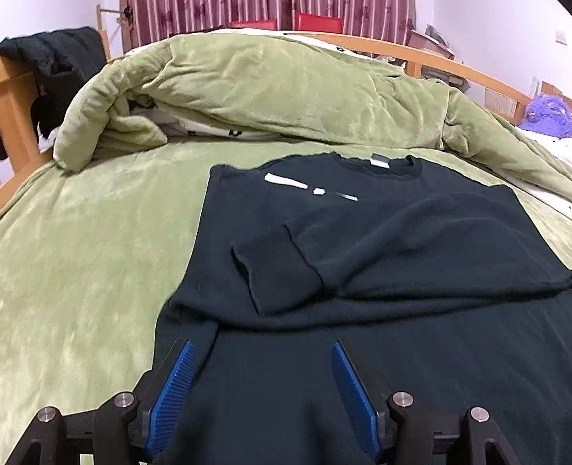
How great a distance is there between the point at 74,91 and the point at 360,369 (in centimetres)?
76.0

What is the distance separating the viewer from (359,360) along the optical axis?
9.3 cm

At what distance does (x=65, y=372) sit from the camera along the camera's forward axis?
6.34 inches

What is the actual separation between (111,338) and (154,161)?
1.289 feet

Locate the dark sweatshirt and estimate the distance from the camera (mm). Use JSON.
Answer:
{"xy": [427, 248], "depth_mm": 264}

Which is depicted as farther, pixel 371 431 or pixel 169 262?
pixel 169 262

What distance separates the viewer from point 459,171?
1.663ft

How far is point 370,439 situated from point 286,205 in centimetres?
27.6

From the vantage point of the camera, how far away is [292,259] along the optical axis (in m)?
0.242

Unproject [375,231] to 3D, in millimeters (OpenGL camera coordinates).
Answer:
(86, 3, -260)

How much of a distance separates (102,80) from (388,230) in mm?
571

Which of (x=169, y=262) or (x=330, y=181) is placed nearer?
(x=169, y=262)

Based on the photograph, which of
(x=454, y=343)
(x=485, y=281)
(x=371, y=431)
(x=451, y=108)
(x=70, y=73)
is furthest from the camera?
(x=451, y=108)

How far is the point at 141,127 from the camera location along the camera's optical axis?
521 mm

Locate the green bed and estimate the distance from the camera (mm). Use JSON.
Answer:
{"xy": [53, 248], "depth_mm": 293}

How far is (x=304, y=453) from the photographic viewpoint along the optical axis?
0.131 m

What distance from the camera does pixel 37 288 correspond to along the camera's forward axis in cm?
23.6

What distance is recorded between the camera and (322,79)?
22.47 inches

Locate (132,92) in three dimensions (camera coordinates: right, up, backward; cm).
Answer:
(-31.7, 31.8, -48.8)
